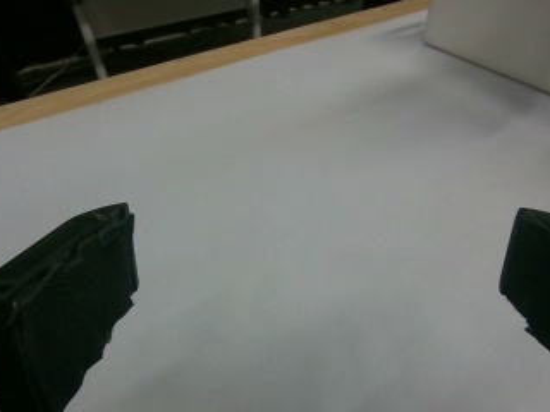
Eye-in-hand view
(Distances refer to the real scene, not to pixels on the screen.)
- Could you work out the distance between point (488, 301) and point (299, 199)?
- 0.131 m
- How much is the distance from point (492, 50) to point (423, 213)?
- 0.257 m
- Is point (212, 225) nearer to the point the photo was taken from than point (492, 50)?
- yes
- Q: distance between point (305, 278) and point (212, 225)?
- 0.073 m
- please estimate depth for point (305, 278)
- 0.216 m
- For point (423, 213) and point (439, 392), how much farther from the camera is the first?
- 0.082 m
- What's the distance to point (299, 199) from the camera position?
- 0.265 m
